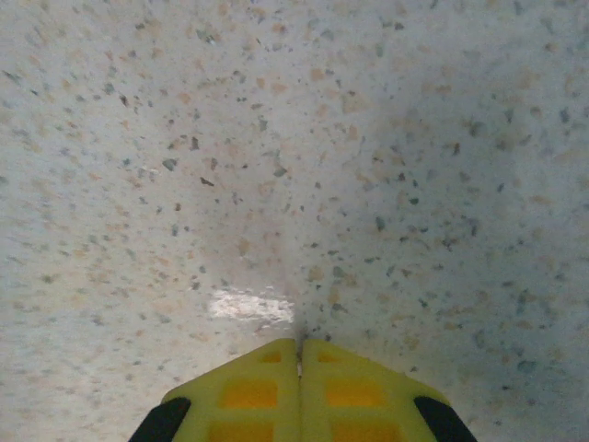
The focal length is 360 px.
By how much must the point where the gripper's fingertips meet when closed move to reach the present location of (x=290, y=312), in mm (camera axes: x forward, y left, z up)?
(2, 3, 12)

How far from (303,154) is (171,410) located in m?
0.06

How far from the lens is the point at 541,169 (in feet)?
0.22

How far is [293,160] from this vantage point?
84mm

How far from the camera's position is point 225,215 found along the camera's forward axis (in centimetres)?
9.4

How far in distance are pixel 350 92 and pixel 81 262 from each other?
10.0cm

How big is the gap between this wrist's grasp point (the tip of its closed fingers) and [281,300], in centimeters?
1.6

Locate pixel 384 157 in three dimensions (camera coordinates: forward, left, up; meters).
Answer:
(0.077, -0.019, 0.014)

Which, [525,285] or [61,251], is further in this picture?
[61,251]

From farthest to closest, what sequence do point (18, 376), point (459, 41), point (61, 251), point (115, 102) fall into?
point (18, 376), point (61, 251), point (115, 102), point (459, 41)

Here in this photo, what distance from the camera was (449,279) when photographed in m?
0.08

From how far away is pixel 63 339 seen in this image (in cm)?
13.1

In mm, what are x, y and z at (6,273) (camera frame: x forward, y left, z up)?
(133, 108, -18)

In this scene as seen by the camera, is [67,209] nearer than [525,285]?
No

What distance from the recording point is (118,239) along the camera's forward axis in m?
0.11

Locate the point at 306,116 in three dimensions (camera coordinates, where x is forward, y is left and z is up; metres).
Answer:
(0.080, -0.002, 0.024)

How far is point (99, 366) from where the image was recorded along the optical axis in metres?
0.13

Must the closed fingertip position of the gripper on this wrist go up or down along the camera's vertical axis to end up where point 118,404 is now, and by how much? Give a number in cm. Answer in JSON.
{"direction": "down", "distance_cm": 3.1}

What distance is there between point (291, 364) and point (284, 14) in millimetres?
75

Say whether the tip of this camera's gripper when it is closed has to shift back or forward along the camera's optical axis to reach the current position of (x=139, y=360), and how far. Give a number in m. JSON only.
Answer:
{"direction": "forward", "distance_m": 0.027}

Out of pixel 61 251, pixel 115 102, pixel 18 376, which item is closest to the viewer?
pixel 115 102

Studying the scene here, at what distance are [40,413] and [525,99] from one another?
19.9cm

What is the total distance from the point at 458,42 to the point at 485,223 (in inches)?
1.40

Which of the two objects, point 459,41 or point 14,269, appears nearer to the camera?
point 459,41

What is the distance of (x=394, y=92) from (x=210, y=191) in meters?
0.05

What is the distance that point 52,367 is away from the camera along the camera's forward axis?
138 mm

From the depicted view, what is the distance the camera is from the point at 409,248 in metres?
0.08
